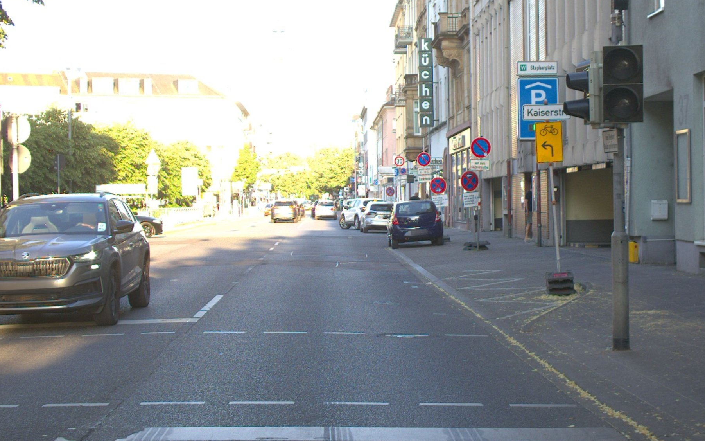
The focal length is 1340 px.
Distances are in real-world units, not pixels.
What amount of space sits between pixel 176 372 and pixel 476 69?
158 feet

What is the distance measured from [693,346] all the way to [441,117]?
59.1m

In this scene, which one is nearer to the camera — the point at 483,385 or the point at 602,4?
the point at 483,385

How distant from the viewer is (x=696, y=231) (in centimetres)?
2285

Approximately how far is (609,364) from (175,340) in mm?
4830

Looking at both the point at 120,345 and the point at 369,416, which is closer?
the point at 369,416

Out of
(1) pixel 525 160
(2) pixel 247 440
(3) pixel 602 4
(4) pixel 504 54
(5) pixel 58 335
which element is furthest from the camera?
(4) pixel 504 54

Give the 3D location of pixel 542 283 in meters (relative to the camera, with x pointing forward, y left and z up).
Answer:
(23.49, -3.33, -1.10)

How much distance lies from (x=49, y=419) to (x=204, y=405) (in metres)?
1.18

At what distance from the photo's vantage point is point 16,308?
16307 mm

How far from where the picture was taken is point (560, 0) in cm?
3751

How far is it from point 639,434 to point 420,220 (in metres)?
33.8

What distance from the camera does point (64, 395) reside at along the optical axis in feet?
34.7

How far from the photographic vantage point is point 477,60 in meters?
58.5

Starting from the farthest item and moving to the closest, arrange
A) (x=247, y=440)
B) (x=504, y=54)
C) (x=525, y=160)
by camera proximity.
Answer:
1. (x=504, y=54)
2. (x=525, y=160)
3. (x=247, y=440)

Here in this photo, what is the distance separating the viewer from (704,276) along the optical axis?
856 inches

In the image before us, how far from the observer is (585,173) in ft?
124

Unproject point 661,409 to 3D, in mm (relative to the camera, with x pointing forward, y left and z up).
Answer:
(9694, -2241, -1362)

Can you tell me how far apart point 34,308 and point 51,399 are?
19.8 feet

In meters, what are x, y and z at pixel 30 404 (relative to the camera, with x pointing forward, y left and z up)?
(10.16, 2.44, -1.39)

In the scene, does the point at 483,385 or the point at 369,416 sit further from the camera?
the point at 483,385

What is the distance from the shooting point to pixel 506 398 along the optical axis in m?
10.5

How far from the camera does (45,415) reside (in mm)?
9610
